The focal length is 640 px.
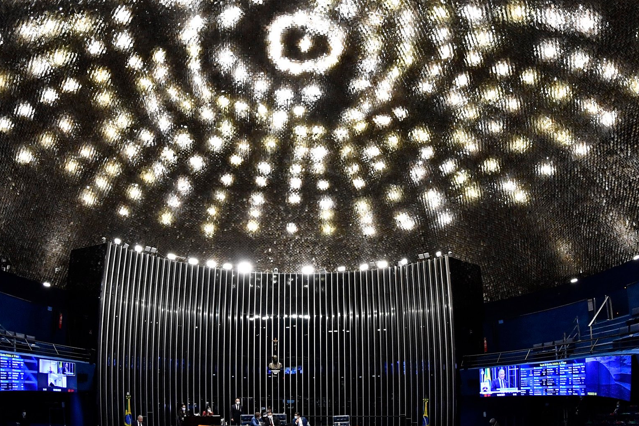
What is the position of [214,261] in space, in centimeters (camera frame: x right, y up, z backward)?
(-449, -207, -2712)

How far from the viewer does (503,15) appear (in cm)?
1620

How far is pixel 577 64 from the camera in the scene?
647 inches

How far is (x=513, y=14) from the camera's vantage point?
52.6 feet

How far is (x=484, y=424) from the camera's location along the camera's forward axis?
2286 centimetres

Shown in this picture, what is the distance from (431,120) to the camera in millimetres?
20680

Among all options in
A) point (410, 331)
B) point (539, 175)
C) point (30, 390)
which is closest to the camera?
point (30, 390)

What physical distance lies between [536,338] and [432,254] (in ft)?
16.8

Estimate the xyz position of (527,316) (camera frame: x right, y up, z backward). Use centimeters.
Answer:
(831, -413, -2555)

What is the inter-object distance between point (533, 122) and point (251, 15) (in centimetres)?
883

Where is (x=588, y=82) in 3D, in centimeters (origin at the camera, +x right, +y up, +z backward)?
(706, 342, -1671)

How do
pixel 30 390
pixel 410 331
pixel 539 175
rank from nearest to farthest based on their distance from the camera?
pixel 30 390 < pixel 539 175 < pixel 410 331

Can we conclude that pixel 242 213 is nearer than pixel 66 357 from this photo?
No

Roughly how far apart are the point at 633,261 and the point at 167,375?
16.6 metres

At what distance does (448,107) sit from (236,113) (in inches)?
274

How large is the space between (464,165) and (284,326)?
33.3 feet

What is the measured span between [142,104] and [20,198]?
15.5ft

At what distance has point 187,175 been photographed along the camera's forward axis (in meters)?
23.2

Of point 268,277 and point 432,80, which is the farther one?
point 268,277

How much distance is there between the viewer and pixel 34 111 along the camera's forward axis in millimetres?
17534

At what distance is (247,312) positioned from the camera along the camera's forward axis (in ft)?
86.4

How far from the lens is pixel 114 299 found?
73.1 ft

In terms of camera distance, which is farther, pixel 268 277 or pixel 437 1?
pixel 268 277
